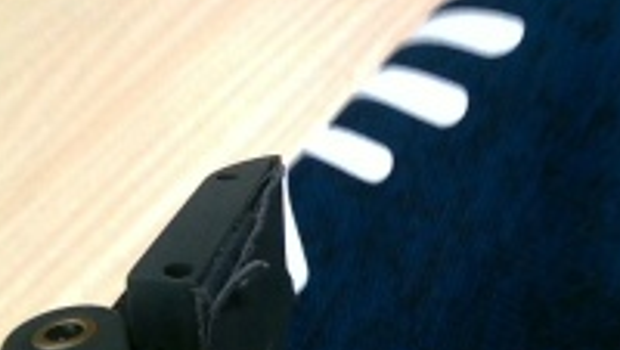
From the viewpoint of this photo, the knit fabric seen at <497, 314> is 0.150 m away.
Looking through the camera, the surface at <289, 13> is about 0.250 m away.
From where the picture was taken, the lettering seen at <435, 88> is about 0.190 m away.
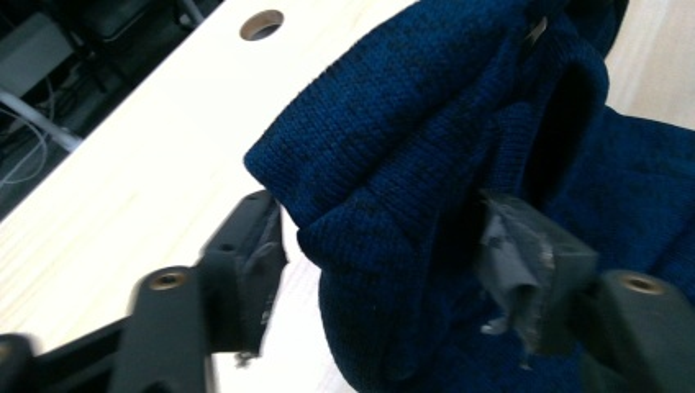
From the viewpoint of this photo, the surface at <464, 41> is 0.093 m away.
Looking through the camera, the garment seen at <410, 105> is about 0.089 m away.
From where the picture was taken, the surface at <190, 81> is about 0.358 m away.
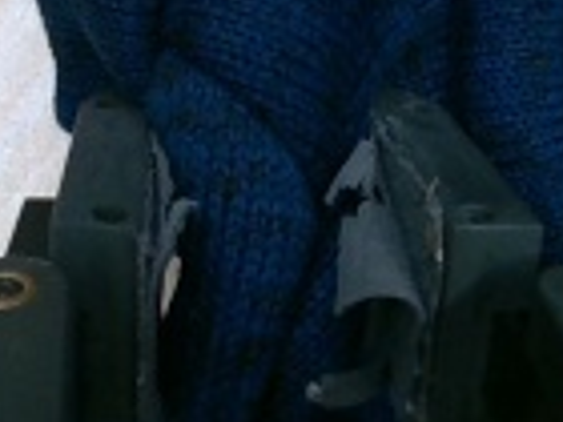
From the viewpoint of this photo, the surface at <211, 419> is 0.091 m away.
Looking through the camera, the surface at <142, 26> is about 0.093 m away.
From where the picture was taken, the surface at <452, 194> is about 0.080 m away.
